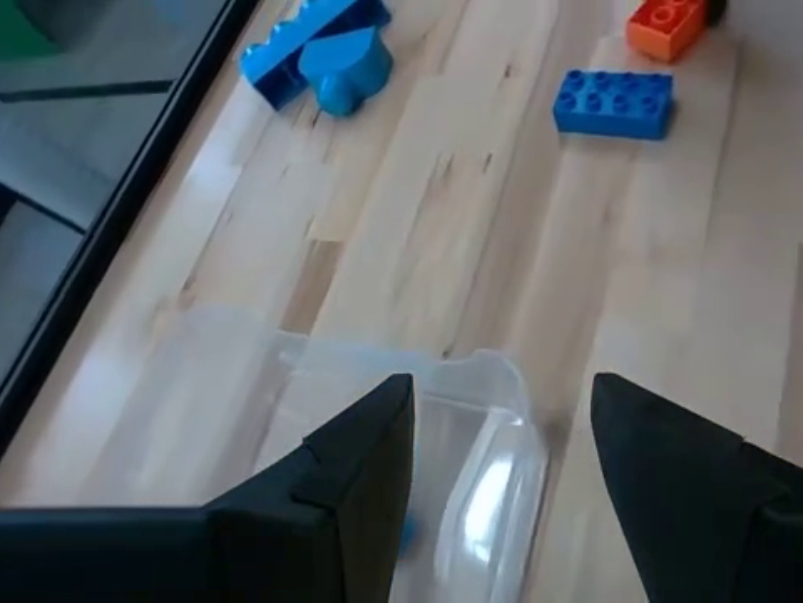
Input: how far is the orange block @ (x=664, y=27) away from the gripper tips
Roughly is fine.
Output: Distance from the fingertips to the orange block @ (x=664, y=27): 306 mm.
Input: how far is the blue block @ (x=608, y=103) away from the gripper tips
Roughly is fine.
Output: Distance from the fingertips to the blue block @ (x=608, y=103): 263 mm.
